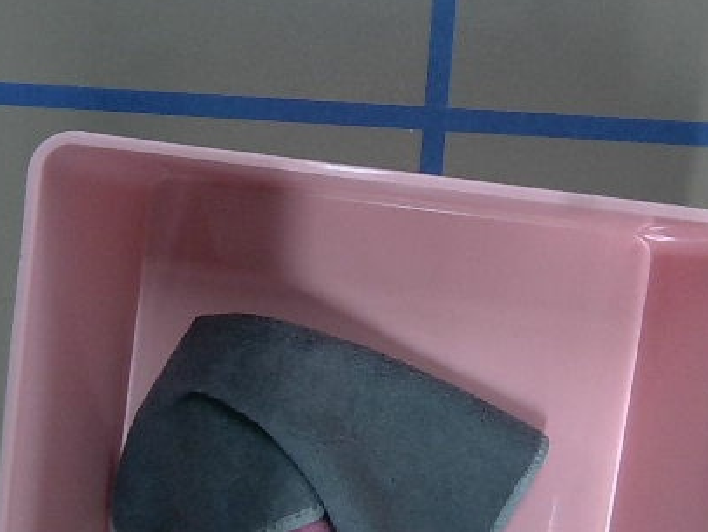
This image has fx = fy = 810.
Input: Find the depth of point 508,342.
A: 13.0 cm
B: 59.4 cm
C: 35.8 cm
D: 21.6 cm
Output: C
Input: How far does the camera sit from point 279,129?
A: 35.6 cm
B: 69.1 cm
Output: A
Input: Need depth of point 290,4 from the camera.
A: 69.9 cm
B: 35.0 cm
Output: B
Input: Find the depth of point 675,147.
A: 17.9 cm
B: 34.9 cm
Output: B
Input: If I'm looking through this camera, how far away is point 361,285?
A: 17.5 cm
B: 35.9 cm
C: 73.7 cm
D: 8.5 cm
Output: B
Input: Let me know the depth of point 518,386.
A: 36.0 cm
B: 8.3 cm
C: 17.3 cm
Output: A
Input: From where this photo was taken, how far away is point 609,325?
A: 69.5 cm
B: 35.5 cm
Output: B
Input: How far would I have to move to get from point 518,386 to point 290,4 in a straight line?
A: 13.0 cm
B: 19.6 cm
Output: B
